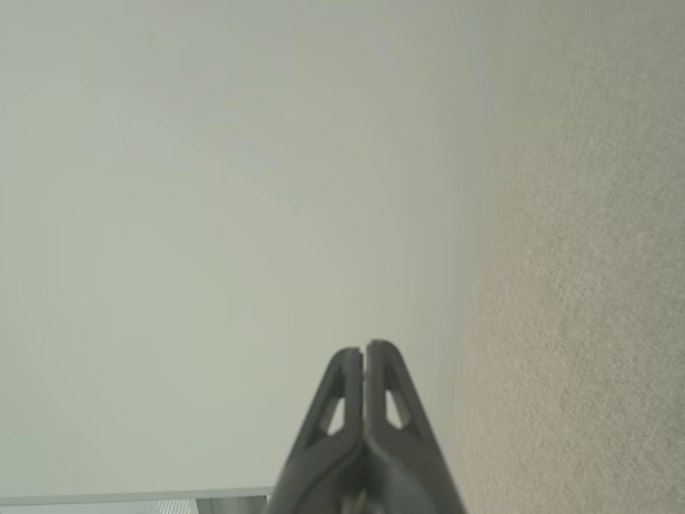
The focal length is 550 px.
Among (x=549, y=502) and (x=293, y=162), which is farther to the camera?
(x=293, y=162)

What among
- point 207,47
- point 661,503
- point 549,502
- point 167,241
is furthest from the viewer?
point 167,241

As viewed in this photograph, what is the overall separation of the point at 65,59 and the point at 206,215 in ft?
0.576

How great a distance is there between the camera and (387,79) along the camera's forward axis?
1.632ft

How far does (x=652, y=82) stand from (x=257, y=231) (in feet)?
1.399

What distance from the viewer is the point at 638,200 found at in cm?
20.4

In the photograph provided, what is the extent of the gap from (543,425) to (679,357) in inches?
4.47

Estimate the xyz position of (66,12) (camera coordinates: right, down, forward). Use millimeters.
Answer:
(-218, -192, 456)

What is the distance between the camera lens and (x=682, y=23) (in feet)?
0.600

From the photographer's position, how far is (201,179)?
1.772 ft

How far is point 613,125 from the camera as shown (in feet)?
0.733

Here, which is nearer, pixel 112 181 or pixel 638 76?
pixel 638 76

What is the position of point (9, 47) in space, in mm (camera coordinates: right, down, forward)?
(-274, -172, 473)

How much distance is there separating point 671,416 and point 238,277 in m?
0.484

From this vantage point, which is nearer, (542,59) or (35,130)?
(542,59)

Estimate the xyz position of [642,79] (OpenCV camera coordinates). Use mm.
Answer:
(111, -66, 205)

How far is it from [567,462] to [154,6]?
1.451ft

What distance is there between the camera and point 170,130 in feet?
1.683

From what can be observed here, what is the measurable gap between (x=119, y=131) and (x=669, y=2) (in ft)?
1.474

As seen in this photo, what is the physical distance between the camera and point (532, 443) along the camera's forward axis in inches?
11.49

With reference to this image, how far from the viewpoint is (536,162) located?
0.987 ft

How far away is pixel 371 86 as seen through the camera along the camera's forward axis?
1.641ft

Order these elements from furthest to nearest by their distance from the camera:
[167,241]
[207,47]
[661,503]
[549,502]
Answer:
1. [167,241]
2. [207,47]
3. [549,502]
4. [661,503]
